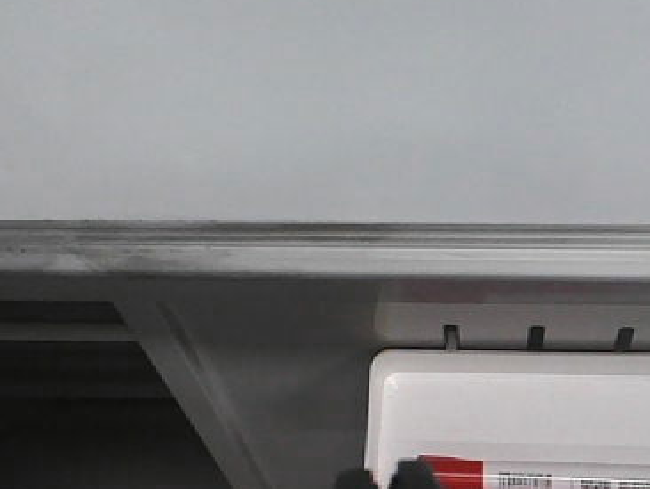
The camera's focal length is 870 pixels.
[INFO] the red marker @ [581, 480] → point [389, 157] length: 0.19 m.
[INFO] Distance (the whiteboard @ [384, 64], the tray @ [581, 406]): 0.20 m.
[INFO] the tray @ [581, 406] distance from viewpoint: 0.39 m.
